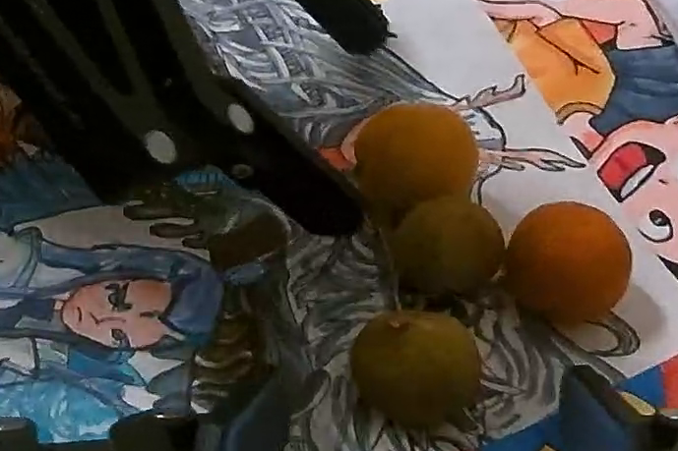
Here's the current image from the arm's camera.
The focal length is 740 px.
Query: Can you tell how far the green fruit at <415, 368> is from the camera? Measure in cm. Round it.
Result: Roughly 16 cm.
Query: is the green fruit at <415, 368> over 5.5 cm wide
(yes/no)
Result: no
